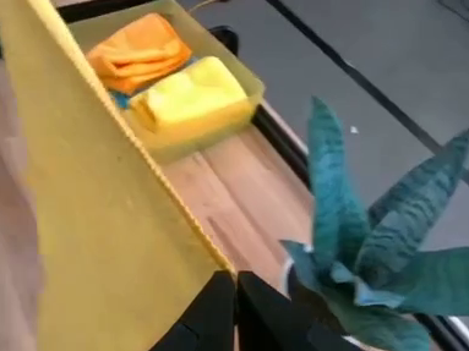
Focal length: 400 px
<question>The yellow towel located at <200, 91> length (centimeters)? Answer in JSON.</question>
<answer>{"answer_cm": 14.1}</answer>
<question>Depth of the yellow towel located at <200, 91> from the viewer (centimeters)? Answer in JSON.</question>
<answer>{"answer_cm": 51.5}</answer>
